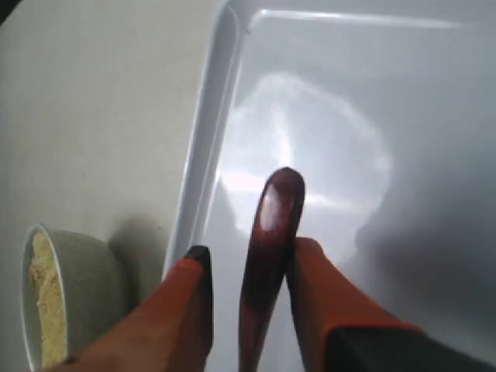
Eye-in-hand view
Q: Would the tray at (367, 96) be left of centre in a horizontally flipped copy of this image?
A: Yes.
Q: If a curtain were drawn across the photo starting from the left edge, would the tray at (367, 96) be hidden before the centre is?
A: No.
